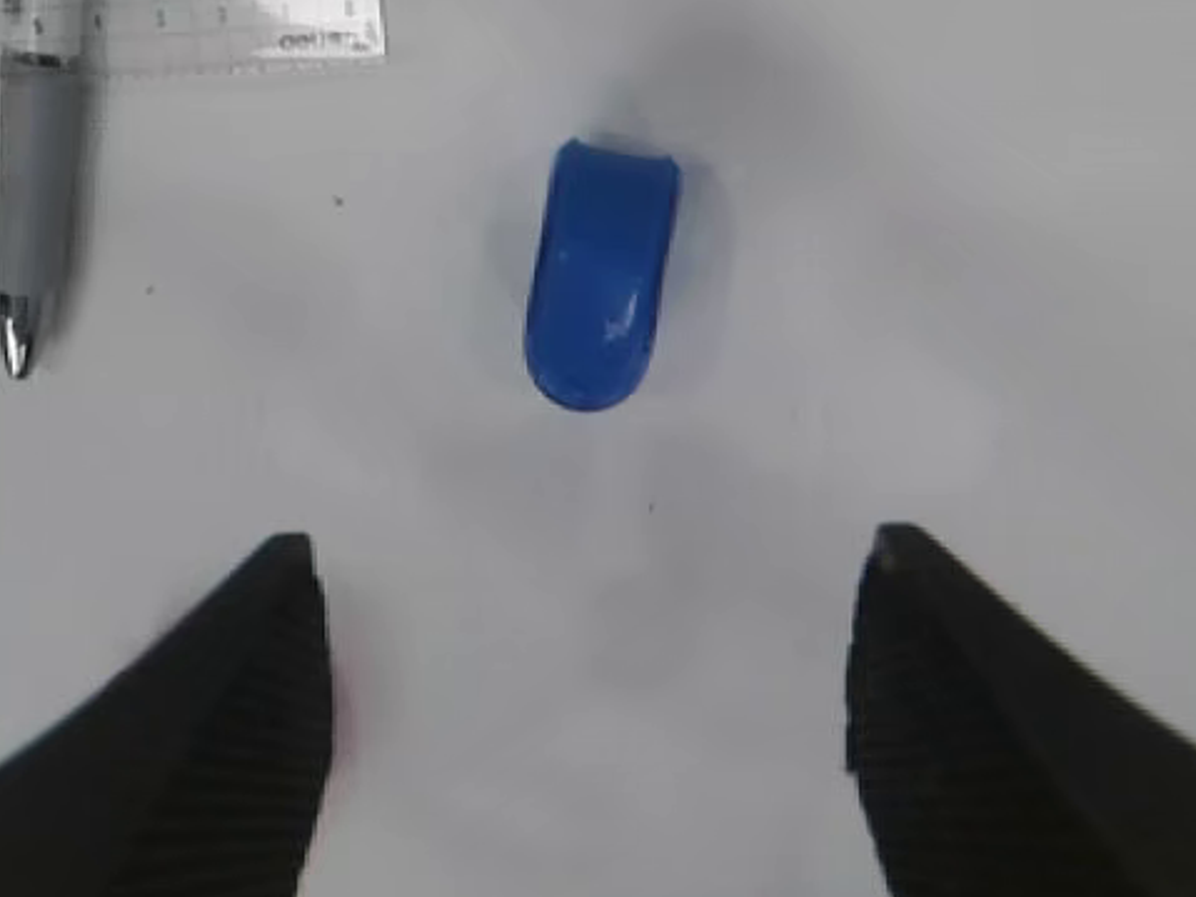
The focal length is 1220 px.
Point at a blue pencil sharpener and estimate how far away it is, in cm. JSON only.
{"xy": [602, 278], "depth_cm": 17.7}
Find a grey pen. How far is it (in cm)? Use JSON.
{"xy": [43, 131], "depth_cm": 20.1}
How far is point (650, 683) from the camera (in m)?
0.229
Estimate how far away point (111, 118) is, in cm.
21.1
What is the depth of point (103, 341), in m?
0.219
